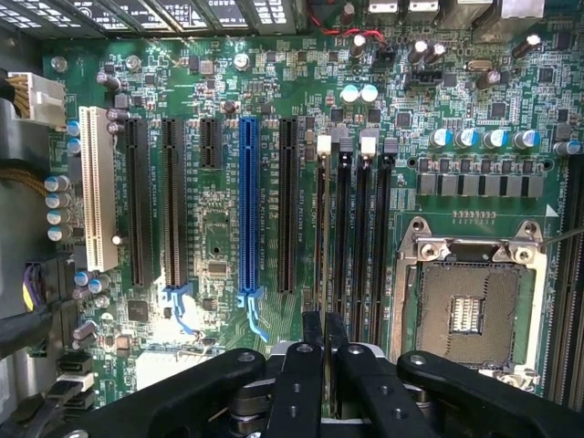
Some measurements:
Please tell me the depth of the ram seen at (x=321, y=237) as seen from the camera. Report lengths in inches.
roughly 7.5 inches
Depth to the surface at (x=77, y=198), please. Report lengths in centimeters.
roughly 19.8 centimeters
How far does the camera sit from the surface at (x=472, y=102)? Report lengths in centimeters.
roughly 17.6 centimeters
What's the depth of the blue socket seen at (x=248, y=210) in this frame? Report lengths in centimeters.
roughly 18.5 centimeters
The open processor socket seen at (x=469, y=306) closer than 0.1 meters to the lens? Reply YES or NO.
NO
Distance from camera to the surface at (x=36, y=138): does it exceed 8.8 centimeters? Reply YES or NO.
YES
